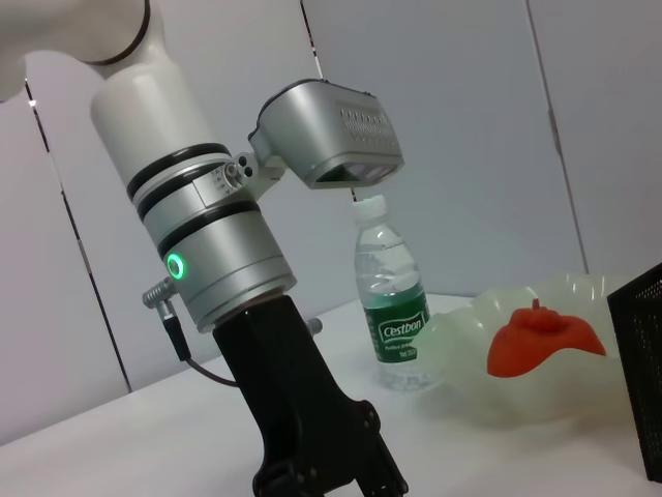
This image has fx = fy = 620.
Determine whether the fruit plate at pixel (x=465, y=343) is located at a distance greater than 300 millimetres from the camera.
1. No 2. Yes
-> 2.
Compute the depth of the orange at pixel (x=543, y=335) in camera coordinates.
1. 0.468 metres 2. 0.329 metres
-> 1.
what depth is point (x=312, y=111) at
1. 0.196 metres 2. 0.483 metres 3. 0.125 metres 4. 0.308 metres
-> 4.
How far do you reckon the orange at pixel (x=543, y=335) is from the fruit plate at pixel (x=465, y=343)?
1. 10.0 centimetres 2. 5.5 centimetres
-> 1.
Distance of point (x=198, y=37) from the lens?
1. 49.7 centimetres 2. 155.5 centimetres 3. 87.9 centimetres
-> 3.
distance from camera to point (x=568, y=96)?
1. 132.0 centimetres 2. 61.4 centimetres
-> 2.
